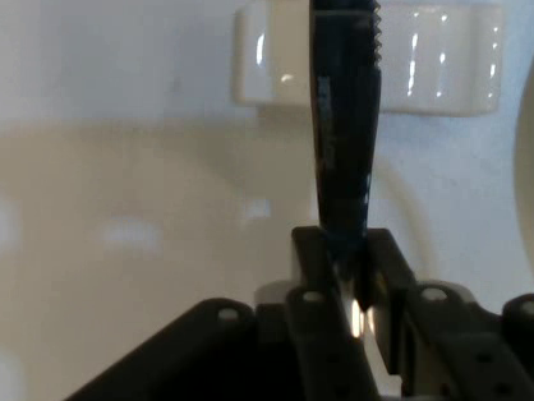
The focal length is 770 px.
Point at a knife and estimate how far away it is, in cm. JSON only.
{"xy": [345, 73], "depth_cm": 15.5}
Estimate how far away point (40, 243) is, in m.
0.253
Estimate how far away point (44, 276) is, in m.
0.254
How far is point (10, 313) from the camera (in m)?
0.255
